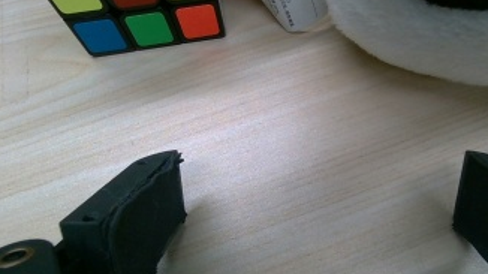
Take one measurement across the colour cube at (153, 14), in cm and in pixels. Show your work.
Physical span ≈ 5.6 cm
Edge pixels: (59, 14), (220, 14)
Span in the image = 220 − 59 = 161 px
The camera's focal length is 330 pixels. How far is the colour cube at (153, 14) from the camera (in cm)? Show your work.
Depth = focal length × physical span ÷ span in the image = 330 × 5.6 ÷ 161 = 11.5 cm
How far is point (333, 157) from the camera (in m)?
0.111
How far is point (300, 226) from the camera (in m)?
0.100
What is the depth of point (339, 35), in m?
0.137
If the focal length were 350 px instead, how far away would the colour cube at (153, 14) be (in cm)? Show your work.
Depth = focal length × physical span ÷ span in the image = 350 × 5.6 ÷ 161 = 12.2 cm
